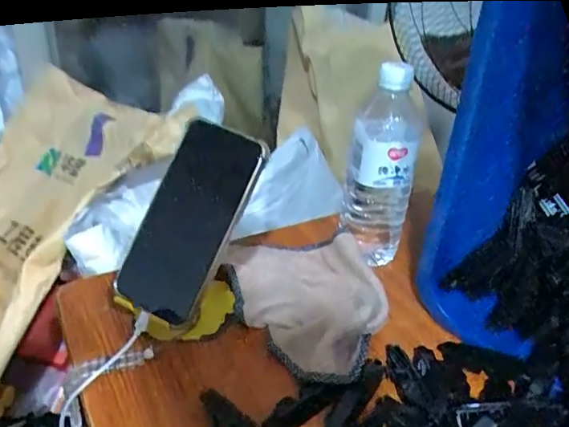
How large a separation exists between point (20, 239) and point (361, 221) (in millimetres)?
650

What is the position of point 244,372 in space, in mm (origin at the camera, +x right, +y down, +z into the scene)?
(-33, 131, 416)

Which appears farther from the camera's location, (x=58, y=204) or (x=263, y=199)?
(x=58, y=204)

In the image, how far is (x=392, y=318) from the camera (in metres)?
0.479

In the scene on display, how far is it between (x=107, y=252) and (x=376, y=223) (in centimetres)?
31.5

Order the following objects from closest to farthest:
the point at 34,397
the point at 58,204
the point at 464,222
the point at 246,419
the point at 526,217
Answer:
the point at 246,419 → the point at 464,222 → the point at 526,217 → the point at 34,397 → the point at 58,204

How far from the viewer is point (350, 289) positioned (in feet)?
1.530

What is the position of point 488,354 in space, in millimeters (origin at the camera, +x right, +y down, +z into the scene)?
(179, 124, 444)

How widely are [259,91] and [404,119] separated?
3.867 ft

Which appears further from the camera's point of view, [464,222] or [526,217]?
[526,217]

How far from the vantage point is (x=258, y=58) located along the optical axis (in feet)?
4.898

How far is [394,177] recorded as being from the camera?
1.635 feet

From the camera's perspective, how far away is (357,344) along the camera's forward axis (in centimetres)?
40.8

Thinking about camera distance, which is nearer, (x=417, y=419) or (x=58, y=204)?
(x=417, y=419)

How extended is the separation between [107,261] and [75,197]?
0.412 m

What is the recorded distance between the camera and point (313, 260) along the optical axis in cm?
54.3

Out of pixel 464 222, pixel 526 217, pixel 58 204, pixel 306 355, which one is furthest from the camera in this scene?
pixel 58 204

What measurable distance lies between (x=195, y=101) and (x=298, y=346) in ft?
2.877

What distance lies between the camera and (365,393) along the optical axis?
39.4cm

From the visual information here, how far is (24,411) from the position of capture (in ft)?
2.294

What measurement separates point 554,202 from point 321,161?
18.01 inches

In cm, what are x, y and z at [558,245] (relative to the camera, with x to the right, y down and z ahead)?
(26.2, 3.0, 48.3)

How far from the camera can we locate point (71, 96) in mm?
993
